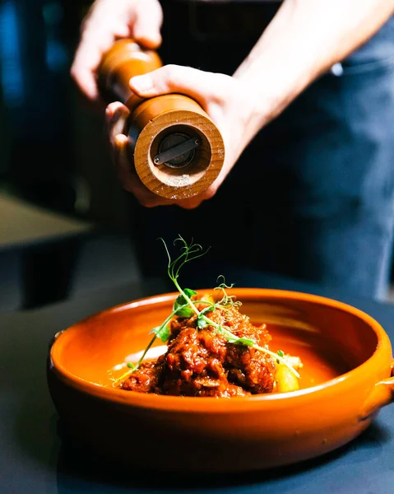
- How far into the scene is the braised meat, counting from the camera?
- Around 661 millimeters.
- Estimate how far from the lens the wooden pepper grinder is.
- Around 666 millimeters.
- Camera distance of the yellow potato piece at column 285, row 379?
- Around 695 millimeters.
- am i right that the surface at column 282, row 423 is further from camera than the surface at column 138, row 324
- No.
- How far is the surface at column 272, row 35 from where the picture was taken?
- Around 810 millimeters.
- How far is the yellow potato piece at column 285, row 379 to the wooden pepper grinder at column 163, row 127?
- Around 177 millimeters.
- How far back from the lens is the surface at column 116, row 398?
- Around 612 millimeters.
- I want to know how far the surface at column 138, row 324 is from the surface at column 272, row 35.
- Around 235 millimeters.
